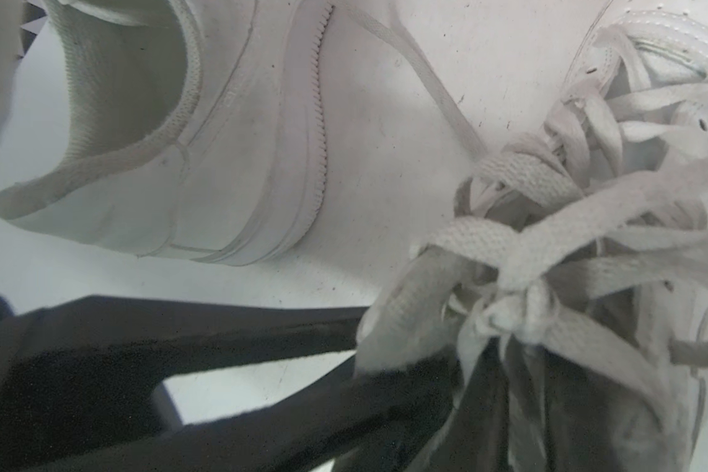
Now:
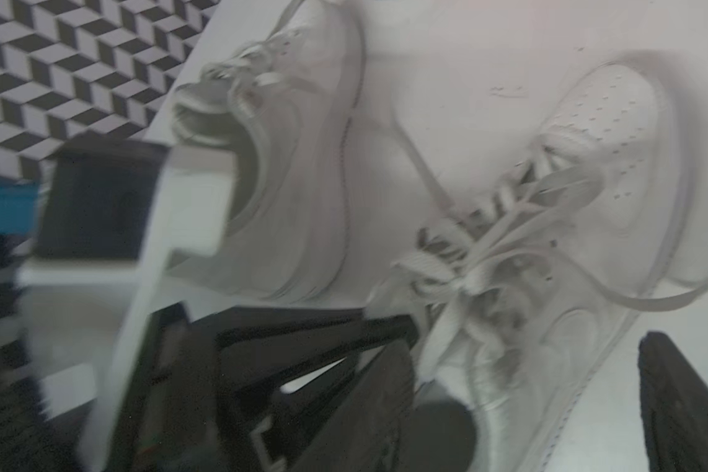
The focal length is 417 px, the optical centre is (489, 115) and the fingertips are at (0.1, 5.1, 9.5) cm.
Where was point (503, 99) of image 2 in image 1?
[558, 0]
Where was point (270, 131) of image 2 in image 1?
[205, 6]
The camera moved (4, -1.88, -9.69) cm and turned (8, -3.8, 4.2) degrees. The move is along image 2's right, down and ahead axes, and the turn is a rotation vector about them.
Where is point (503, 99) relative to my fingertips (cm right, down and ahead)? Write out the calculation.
Match in image 1: (558, 0)
Lens distortion: small
Without the rotation = (558, 0) rotated by (-8, 3.8, -4.2) degrees = (578, 54)
Shift in x = 578 - 503 = 75 px
Pixels from centre = 578 - 489 = 89 px
Depth = (focal length * move right - pixels from centre * move ahead) / shift = (417 * 4 - 89 * (-9.69)) / 75 = (1668 - (-862.41)) / 75 = 2530.41 / 75 = 33.7 cm
Right of the camera = (x - centre x) * depth / focal length = (503 - 489) * 33.7 / 417 = 1.1 cm
Down from the camera = (y - centre y) * depth / focal length = (99 - 115) * 33.7 / 417 = -1.3 cm
From the fingertips = (right, down, depth) - fingertips = (1.1, -1.3, 33.7) - (0.1, 5.1, 9.5) = (1.0, -6.4, 24.2) cm
Between the fingers? no
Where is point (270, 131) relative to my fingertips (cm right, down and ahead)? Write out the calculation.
Match in image 1: (205, 6)
Lens distortion: small, but non-square pixels can throw off triangulation
Estimated depth ≈ 30.2 cm
Right of the camera ≈ -16.0 cm
Down from the camera ≈ 1.1 cm
From the fingertips = (right, down, depth) - fingertips = (-16.0, 1.1, 30.2) - (0.1, 5.1, 9.5) = (-16.1, -4.0, 20.7) cm
Between the fingers? no
